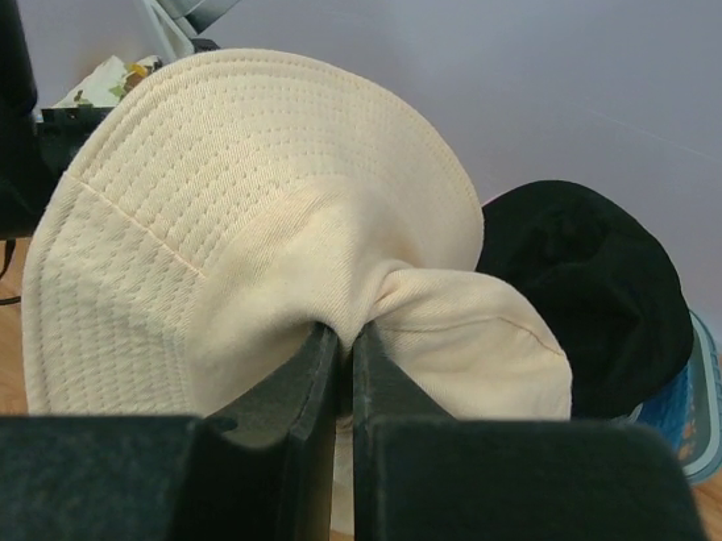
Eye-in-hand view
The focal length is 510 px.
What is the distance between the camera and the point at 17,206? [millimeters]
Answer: 214 millimeters
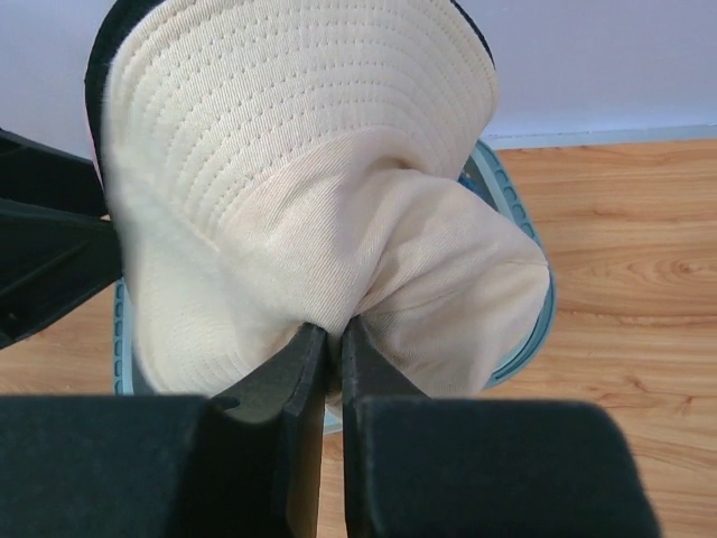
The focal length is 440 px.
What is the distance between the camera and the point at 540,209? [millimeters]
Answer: 468 millimeters
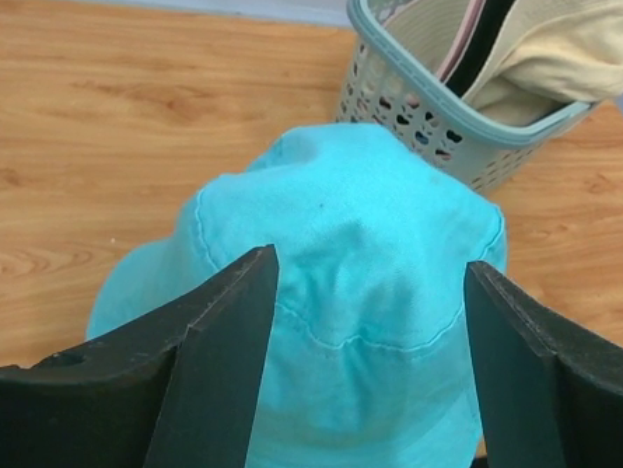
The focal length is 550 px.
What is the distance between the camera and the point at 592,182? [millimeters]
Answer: 678 millimeters
